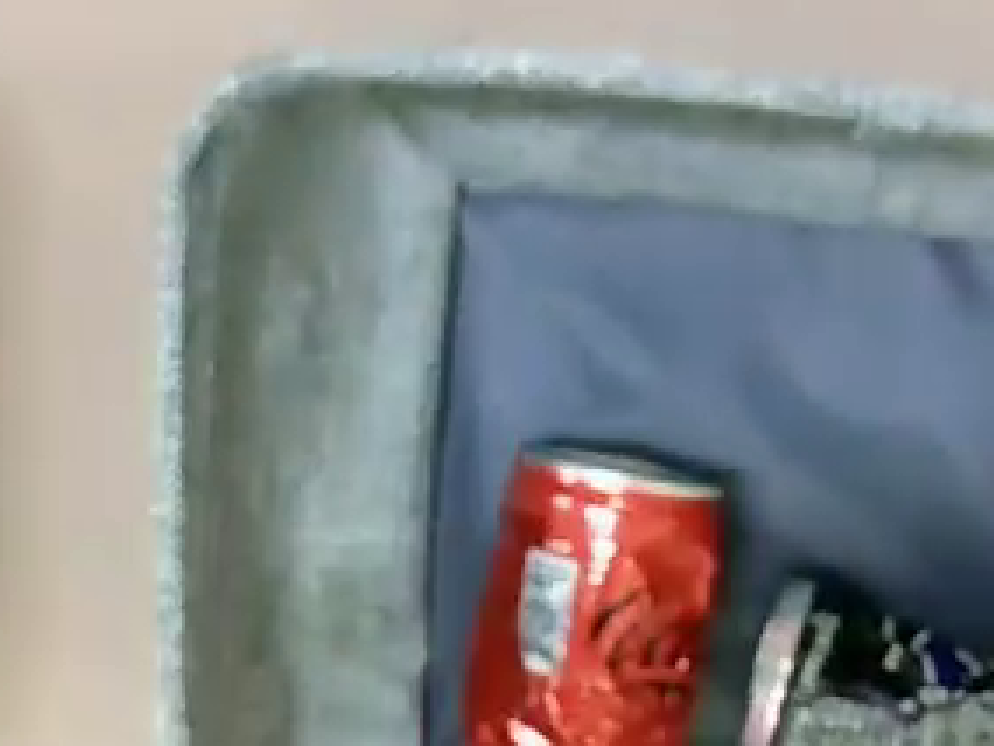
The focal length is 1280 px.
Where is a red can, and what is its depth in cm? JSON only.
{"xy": [561, 698], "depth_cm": 30.2}
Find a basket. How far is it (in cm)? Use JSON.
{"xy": [278, 453], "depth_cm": 31.5}
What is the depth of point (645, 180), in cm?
30.3
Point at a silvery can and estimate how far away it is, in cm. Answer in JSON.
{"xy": [960, 719], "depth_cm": 28.3}
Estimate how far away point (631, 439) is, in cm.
32.8
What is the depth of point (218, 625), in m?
0.30
